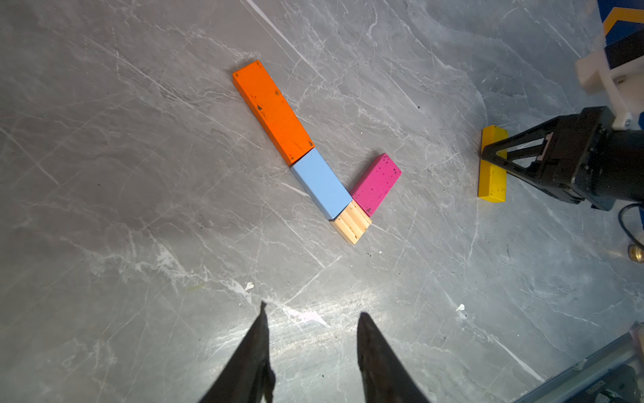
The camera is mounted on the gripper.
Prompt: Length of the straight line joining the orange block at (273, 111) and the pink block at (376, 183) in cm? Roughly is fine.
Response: Estimated: 12 centimetres.

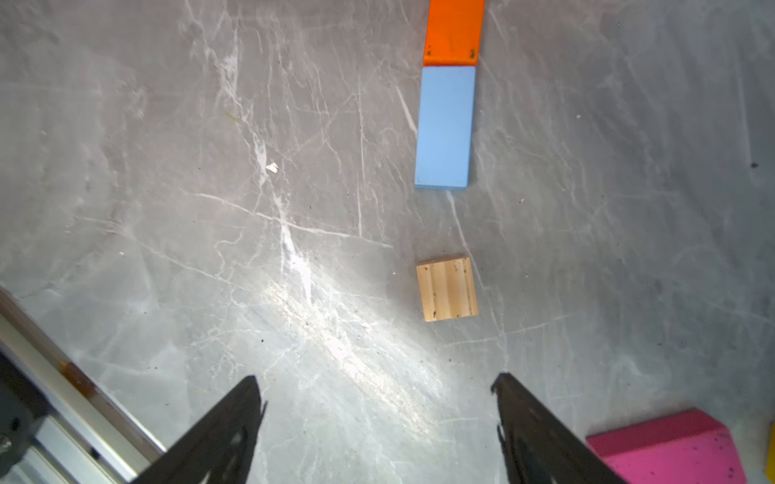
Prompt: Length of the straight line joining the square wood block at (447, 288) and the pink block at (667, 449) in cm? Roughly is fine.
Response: Estimated: 13 centimetres.

